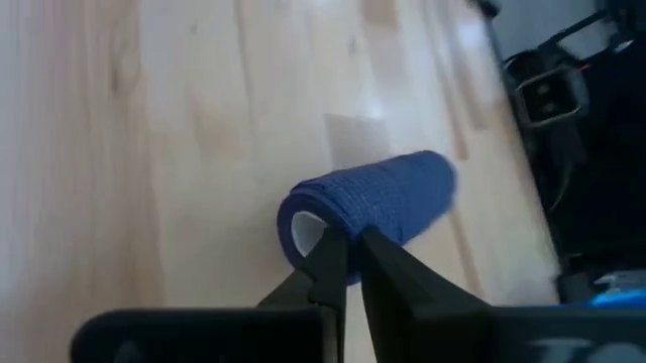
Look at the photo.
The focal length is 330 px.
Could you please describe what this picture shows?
A blue roll with a pale hollow core lies on a light wooden surface near the dark jaws of a gripper, with some dark equipment off to the right.
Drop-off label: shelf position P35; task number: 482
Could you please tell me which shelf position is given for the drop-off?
P35
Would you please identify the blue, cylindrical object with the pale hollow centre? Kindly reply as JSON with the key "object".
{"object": "roll"}
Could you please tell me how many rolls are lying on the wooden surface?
One roll
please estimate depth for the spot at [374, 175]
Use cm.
12.7
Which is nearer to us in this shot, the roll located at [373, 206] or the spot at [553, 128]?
roll located at [373, 206]
